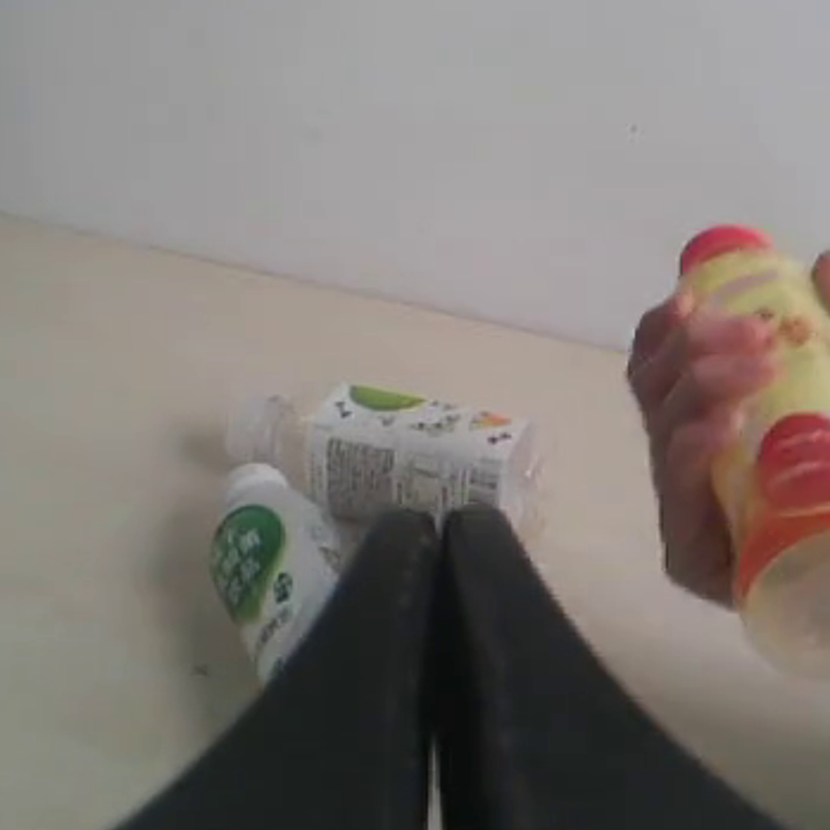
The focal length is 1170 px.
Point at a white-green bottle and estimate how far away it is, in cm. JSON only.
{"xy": [274, 562], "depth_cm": 53.3}
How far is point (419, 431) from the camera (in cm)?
63.1
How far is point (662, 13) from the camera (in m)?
0.731
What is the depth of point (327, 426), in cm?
64.0
